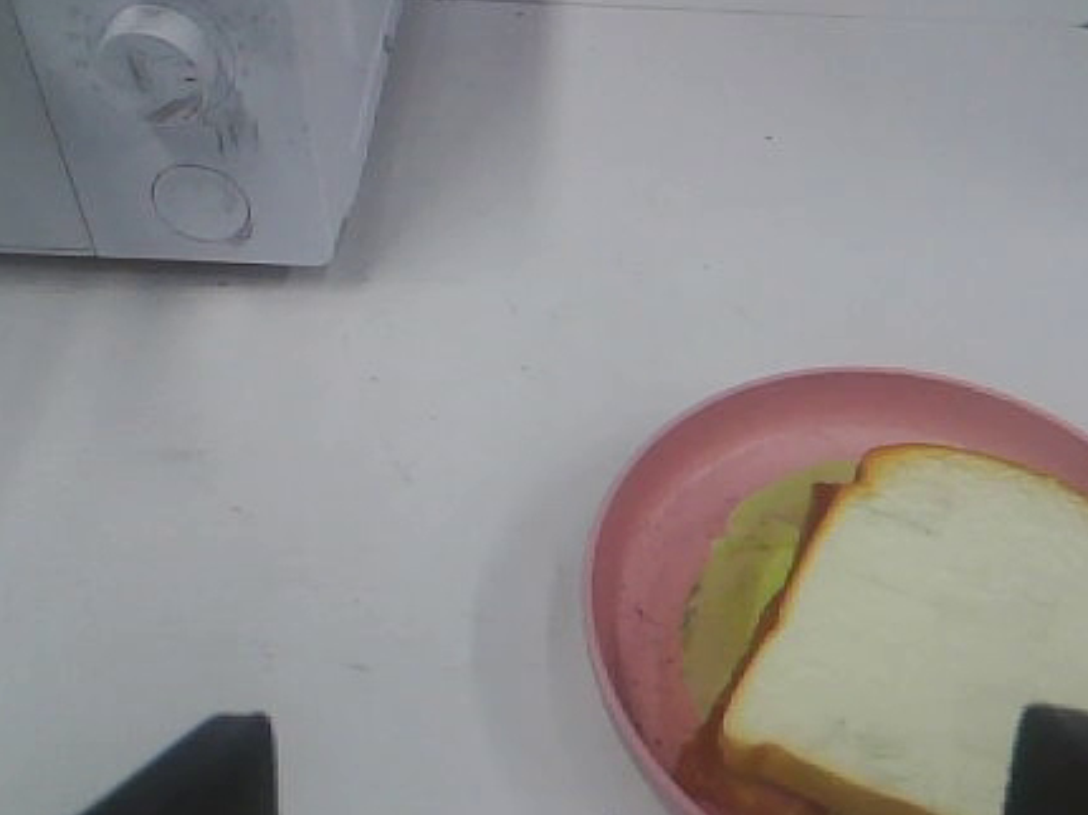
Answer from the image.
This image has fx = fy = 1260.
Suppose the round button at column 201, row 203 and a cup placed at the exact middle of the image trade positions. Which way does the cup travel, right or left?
left

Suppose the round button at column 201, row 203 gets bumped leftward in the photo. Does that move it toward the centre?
no

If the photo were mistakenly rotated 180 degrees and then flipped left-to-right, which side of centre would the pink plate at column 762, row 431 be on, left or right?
right

